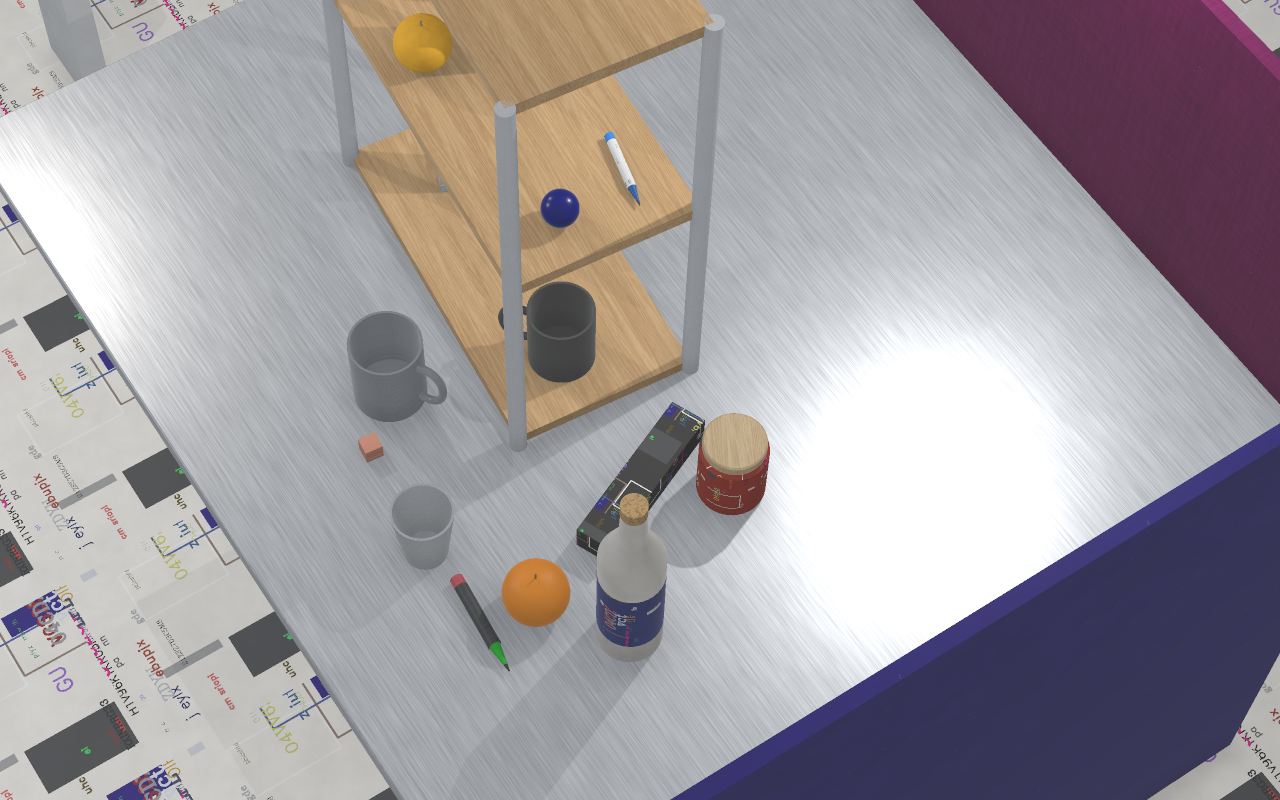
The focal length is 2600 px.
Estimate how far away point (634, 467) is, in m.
3.020
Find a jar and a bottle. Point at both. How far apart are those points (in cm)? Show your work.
Jar: pixel (732, 464), depth ≈ 294.4 cm
Bottle: pixel (631, 585), depth ≈ 277.4 cm
Offset in the image plane ≈ 16.9 cm
Depth offset = 294.4 - 277.4 = 17.0 cm
Total distance = √(offset in the image plane² + depth offset²) = √(16.9² + 17.0²) = 24.0 cm
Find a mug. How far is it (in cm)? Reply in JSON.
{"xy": [560, 331], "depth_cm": 313.6}
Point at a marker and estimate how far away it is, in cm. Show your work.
Location: (478, 617)
Edge pixels: (454, 575), (509, 670)
Apparent span = √((509 - 454)² + (670 - 575)²) = 110 px
Real span ≈ 13.1 cm
Depth = focal length · real span / apparent span = 2600 · 13.1 / 110 = 309.6 cm
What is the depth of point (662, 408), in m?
3.107
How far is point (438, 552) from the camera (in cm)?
295.4
